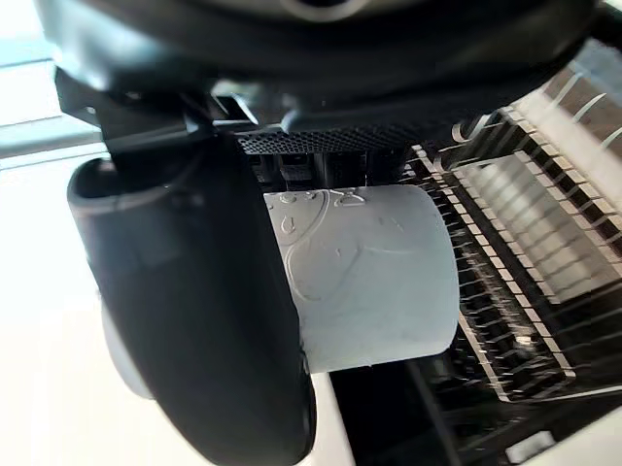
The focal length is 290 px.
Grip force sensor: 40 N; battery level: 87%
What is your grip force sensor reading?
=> My grip force sensor reads 40 N.
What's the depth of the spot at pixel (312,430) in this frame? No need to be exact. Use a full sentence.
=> From the lens, the spot at pixel (312,430) is about 90 mm away.
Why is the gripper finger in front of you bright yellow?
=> It's black, not yellow.
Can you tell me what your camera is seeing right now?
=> A black gripper is holding a whitish cup with raised markings near a dark wire rack, with a very bright area on the left.
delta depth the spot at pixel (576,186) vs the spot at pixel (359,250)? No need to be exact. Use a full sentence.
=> The depth gap between the spot at pixel (359,250) and the farther spot at pixel (576,186) is 467 mm.
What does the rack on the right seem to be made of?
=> Thin wire, probably coated metal
